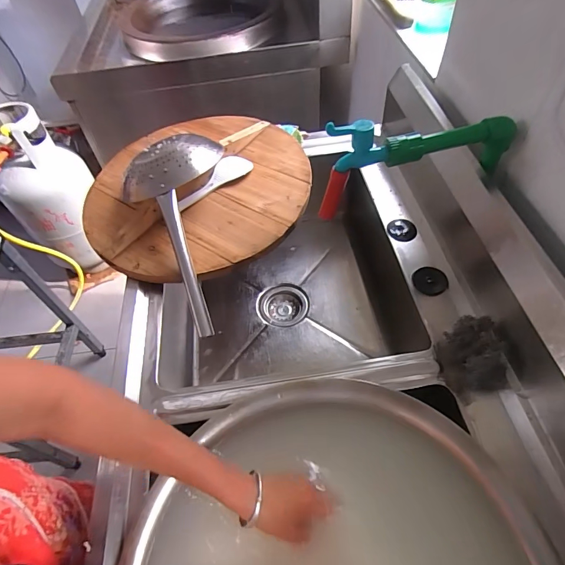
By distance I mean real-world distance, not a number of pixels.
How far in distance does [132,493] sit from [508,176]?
66.7 centimetres

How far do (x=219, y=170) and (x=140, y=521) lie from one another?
57.4 cm

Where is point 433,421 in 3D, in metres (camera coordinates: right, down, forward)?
(0.188, 0.174, 0.480)

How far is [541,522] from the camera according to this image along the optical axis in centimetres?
42.1

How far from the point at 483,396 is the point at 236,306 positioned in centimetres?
50.4

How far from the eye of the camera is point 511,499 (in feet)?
1.431

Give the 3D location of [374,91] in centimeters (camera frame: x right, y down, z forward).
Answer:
(37.9, -78.8, 156.7)

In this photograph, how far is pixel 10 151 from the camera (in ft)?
3.864

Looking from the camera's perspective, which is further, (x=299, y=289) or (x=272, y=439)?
(x=299, y=289)

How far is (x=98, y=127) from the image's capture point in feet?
3.962

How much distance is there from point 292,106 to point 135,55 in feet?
1.868

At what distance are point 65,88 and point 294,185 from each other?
0.934m

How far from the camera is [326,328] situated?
804 mm

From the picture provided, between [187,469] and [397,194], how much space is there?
605 mm

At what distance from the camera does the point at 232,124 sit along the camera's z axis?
854mm

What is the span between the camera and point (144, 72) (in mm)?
1224

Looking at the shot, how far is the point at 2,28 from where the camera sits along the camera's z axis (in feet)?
4.958

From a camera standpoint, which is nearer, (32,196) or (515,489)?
(515,489)

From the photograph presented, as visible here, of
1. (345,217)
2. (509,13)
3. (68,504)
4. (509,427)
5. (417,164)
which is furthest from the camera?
(345,217)

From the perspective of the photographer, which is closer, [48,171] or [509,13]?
[509,13]

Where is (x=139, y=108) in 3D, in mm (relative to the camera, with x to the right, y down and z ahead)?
(-478, -582, 1270)

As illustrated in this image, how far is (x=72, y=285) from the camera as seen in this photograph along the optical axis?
152.4cm

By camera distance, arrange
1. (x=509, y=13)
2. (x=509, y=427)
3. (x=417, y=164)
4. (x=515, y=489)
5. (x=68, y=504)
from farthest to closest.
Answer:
(x=417, y=164)
(x=509, y=13)
(x=68, y=504)
(x=509, y=427)
(x=515, y=489)
